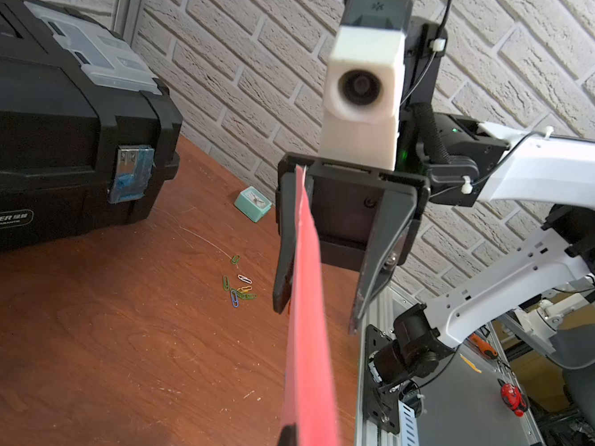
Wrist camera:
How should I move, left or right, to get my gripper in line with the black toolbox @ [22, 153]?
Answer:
left
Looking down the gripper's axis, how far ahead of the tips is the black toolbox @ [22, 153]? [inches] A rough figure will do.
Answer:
8 in
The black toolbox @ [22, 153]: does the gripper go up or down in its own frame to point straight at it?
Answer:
up
